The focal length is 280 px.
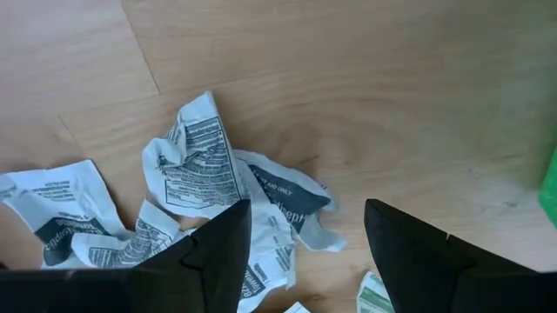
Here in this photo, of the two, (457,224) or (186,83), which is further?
(457,224)

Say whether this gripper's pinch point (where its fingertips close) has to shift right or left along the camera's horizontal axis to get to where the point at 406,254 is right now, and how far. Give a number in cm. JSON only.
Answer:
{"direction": "right", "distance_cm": 2.4}

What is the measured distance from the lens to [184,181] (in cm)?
10.8

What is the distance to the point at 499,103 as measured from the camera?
0.095 m

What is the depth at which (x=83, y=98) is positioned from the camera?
9.4 cm

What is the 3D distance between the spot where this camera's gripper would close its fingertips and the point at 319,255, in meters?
0.043

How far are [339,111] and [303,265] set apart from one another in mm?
86

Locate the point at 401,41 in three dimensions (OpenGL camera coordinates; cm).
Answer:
(3.6, 3.6, -8.4)

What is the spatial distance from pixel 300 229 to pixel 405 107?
2.42 inches

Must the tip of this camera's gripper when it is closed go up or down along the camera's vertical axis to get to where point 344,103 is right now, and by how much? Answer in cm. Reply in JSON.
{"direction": "up", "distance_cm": 3.8}

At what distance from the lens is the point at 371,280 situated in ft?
0.485

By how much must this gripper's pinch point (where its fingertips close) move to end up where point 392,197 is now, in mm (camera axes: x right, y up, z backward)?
(37, 3, -10)

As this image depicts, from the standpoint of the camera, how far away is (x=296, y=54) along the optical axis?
86mm

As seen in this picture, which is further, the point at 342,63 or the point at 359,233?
the point at 359,233

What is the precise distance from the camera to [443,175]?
113mm

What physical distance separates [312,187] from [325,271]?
62 millimetres

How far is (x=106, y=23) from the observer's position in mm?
81

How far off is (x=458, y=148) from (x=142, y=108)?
0.116 meters

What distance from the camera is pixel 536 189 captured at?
116mm

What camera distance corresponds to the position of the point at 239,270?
0.287ft

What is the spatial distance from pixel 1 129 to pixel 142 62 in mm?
62

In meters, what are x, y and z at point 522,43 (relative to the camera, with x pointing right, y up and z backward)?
(0.073, 0.035, -0.085)

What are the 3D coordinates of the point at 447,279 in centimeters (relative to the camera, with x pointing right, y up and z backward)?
(3.6, -2.6, -6.0)

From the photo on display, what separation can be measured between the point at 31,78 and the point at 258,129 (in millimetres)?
75
